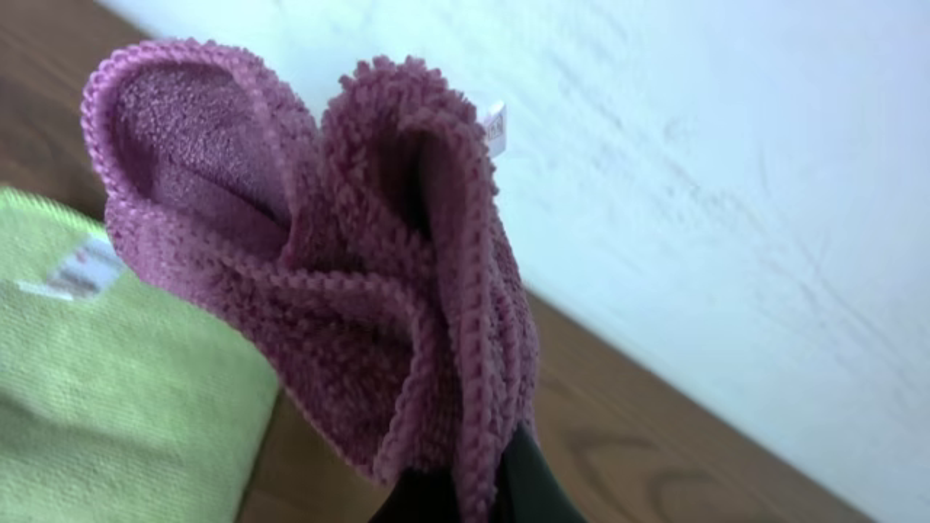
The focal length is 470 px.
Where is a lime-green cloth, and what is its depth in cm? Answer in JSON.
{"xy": [137, 384], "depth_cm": 20.3}
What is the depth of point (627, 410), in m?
0.42
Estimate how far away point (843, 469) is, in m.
0.55
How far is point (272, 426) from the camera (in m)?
0.26
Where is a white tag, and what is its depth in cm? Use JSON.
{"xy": [496, 121], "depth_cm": 32.7}
